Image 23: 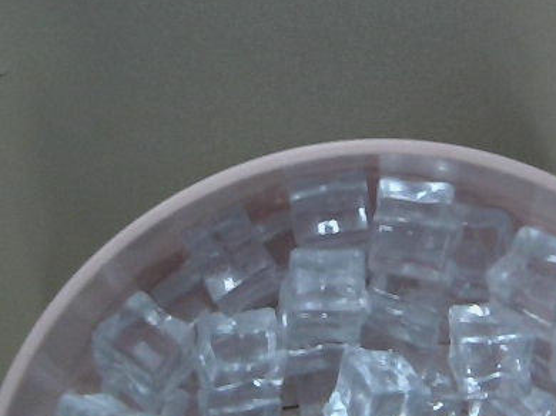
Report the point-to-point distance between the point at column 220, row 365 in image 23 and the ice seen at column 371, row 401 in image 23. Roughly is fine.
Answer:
About 2 in.
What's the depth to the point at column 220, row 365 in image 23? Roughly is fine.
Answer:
It's 8 in away.
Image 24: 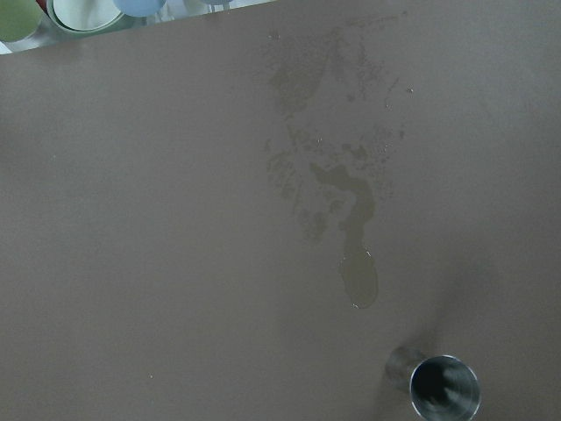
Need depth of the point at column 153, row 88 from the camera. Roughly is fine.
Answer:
That's 19 in.
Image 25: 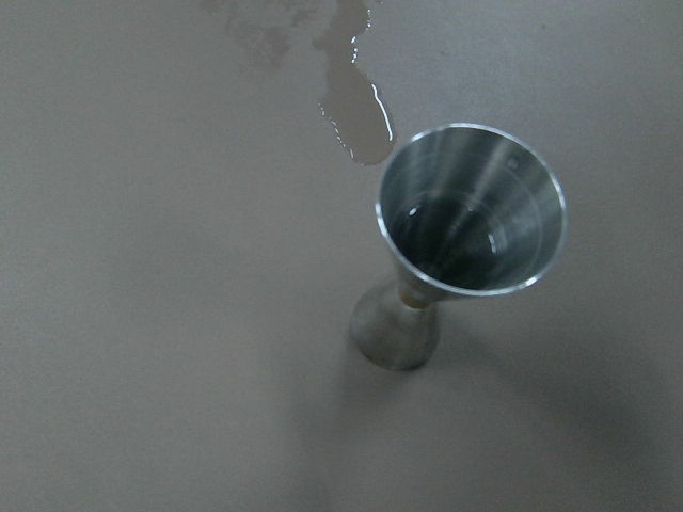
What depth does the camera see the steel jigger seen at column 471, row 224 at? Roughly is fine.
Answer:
Its depth is about 6 in.
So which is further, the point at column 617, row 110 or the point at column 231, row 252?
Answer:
It would be the point at column 617, row 110.
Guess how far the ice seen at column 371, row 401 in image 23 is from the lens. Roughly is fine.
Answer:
Depth: 8 in.
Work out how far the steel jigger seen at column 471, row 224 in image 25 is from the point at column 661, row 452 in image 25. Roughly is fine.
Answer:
6 in or so.
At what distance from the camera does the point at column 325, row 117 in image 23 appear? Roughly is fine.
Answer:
That's 10 in.
